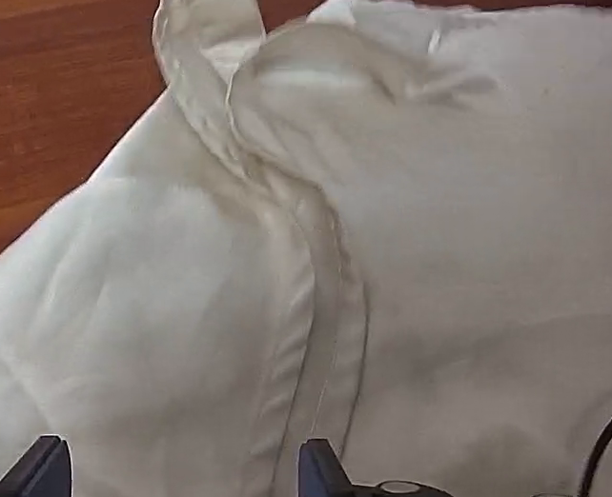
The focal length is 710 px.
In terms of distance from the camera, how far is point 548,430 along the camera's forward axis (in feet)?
0.84

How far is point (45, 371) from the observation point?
22.0cm

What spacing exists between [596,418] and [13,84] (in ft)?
1.00

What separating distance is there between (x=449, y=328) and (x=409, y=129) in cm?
11.1

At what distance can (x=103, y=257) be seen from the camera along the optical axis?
0.25 metres

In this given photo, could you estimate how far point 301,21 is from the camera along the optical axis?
0.36 metres

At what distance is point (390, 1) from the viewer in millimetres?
427

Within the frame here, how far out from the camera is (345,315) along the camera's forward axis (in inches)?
10.67

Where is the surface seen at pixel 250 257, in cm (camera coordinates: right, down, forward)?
(-2.2, 0.4, 27.9)

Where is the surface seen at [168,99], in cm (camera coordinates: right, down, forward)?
(-6.1, -6.8, 31.6)

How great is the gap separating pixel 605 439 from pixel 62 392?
8.11 inches

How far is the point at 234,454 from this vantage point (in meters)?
0.23

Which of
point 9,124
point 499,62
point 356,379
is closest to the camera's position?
point 356,379

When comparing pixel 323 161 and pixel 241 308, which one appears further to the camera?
pixel 323 161

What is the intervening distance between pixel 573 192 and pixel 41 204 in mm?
252

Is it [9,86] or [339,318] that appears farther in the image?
[9,86]

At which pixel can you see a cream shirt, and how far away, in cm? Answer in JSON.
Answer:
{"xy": [391, 233], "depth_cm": 30.1}

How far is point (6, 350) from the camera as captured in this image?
0.711ft
